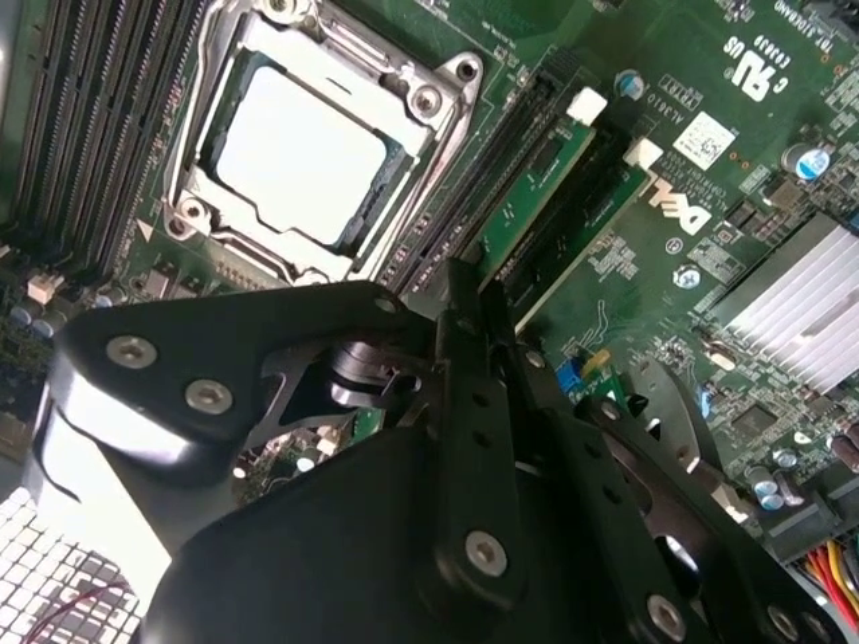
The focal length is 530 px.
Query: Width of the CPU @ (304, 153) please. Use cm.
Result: That'd be about 4.4 cm.
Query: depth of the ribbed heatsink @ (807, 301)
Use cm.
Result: Approximately 15.8 cm.
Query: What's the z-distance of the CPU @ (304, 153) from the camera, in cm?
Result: The depth is 15.8 cm.
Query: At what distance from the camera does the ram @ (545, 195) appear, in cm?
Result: Close to 14.3 cm.
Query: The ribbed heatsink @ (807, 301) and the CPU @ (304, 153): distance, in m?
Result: That's roughly 0.157 m.
